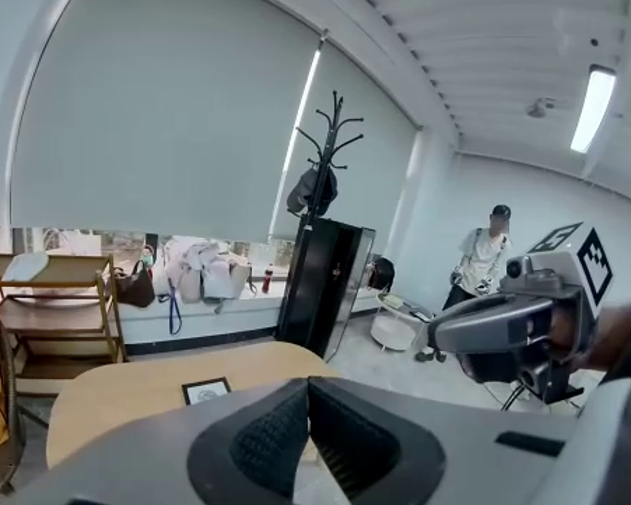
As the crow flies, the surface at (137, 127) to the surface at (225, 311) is 125 cm.
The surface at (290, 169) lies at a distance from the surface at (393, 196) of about 151 cm.
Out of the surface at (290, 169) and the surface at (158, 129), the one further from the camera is the surface at (290, 169).
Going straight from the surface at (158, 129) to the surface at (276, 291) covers 138 cm.
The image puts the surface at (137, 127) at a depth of 87 cm.
